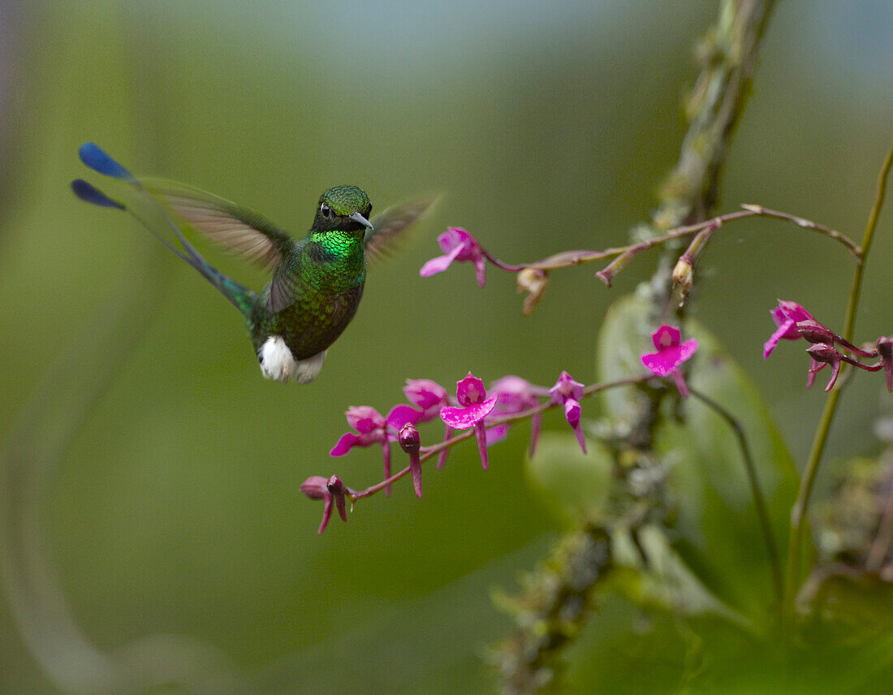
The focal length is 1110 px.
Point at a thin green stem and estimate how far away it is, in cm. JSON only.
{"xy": [752, 489], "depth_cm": 30.6}
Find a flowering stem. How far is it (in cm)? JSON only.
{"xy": [673, 234], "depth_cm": 20.8}
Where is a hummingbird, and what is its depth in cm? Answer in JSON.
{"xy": [291, 263], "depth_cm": 20.7}
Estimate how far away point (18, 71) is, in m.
0.444
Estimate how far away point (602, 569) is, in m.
0.336
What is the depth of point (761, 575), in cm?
32.1
